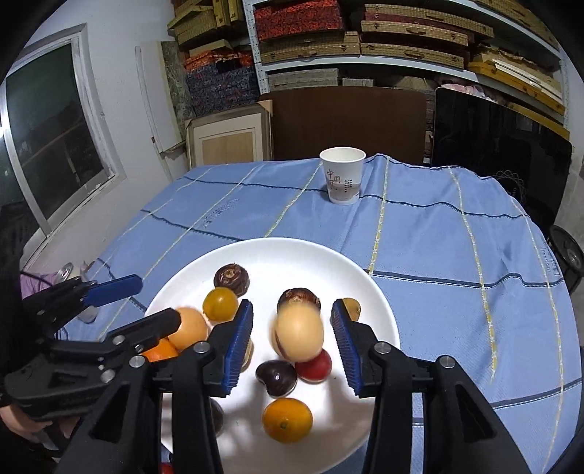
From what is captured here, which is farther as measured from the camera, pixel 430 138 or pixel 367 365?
pixel 430 138

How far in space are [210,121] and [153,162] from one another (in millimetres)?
455

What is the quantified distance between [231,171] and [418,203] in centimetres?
44.5

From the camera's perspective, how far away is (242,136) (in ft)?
3.83

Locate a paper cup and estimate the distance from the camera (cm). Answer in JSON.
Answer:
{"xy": [343, 175], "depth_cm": 32.4}

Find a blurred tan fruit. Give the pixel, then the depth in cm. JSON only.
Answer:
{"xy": [299, 335], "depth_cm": 14.4}

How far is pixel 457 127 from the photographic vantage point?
2.365 feet

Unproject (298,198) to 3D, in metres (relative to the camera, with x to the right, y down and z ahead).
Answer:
(0.009, -0.090, 0.400)

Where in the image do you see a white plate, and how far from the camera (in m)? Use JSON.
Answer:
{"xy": [204, 269], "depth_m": 0.257}

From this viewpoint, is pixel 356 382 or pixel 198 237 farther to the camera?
pixel 198 237

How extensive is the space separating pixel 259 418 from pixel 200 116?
1716 millimetres

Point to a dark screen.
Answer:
(500,160)

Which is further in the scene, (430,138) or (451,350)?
(430,138)

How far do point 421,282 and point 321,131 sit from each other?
1.06 m

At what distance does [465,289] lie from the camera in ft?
0.69

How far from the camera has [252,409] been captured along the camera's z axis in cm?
15.6

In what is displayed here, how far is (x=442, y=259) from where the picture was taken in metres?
0.25

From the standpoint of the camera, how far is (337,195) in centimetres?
35.8

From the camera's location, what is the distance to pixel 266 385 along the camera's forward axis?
0.16 meters

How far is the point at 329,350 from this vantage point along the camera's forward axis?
0.626ft

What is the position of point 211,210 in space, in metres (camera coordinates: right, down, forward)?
(-0.162, -0.075, 0.416)
